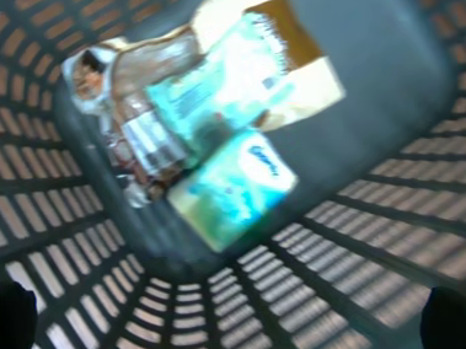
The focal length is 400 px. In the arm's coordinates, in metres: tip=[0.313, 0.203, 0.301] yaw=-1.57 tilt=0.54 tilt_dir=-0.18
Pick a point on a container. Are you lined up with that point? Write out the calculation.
Container: pixel (451, 165)
Spot straight below the gripper: (192, 235)
Gap right in the image: about 0.182 m
Gap up in the image: about 0.049 m
Image right, in the arm's axes = (cos(yaw), sin(yaw)) = (cos(-1.57), sin(-1.57)) = (0.001, -1.000)
Image up, in the arm's axes = (-sin(yaw), cos(yaw)) = (1.000, 0.001)
Move = gap right * image right + gap up * image up = 0.182 * (0.001, -1.000) + 0.049 * (1.000, 0.001) = (0.049, -0.182) m
Goal = tip + move = (0.313, 0.203) + (0.049, -0.182) = (0.362, 0.021) m
Distance to move = sqrt(0.049^2 + (-0.182)^2) = 0.188 m
Lined up (within 0.02 m)? 0.188 >= 0.02, so no
